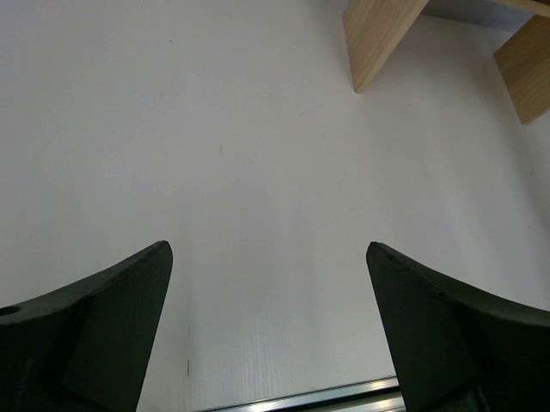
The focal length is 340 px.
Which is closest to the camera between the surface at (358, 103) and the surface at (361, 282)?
the surface at (361, 282)
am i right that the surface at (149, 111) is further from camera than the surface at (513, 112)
no
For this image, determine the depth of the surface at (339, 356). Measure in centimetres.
40.0 cm
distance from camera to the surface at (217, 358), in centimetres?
36.4 cm
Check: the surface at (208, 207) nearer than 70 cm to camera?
yes
